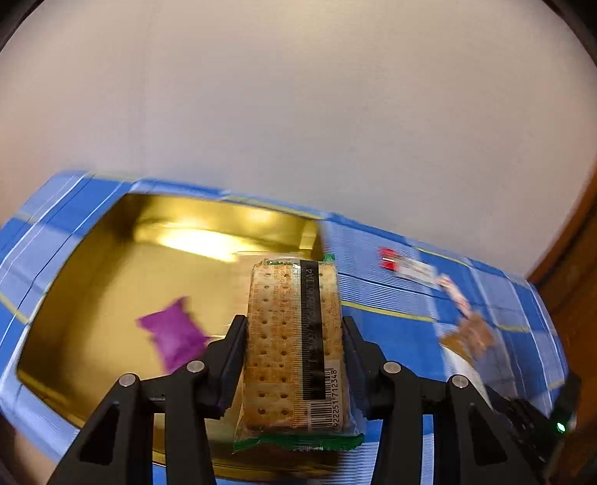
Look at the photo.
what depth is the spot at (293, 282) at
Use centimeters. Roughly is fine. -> 12 cm, roughly.
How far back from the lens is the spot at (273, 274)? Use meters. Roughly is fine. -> Looks like 0.12 m.
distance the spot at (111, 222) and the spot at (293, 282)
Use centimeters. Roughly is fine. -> My estimate is 27 cm.
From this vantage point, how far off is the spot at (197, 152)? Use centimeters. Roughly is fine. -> It's roughly 39 cm from the lens.
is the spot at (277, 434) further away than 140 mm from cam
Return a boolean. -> false
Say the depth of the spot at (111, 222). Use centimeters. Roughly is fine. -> Looks like 24 cm.
